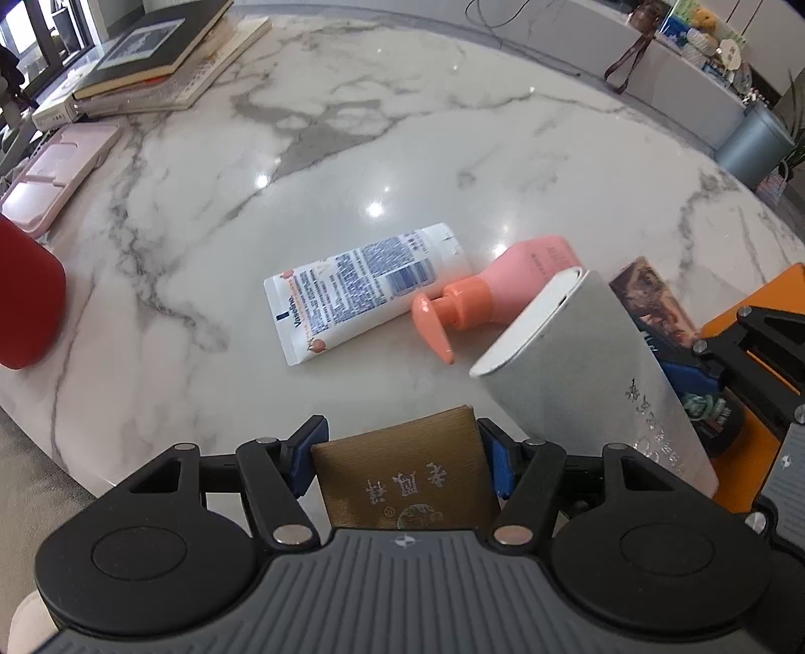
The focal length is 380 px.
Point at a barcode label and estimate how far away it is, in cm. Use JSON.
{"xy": [415, 275], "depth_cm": 20.2}
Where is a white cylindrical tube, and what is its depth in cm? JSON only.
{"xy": [322, 303], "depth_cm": 20.6}
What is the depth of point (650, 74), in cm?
102.7
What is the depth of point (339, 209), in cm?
24.6
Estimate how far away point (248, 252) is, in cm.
22.7
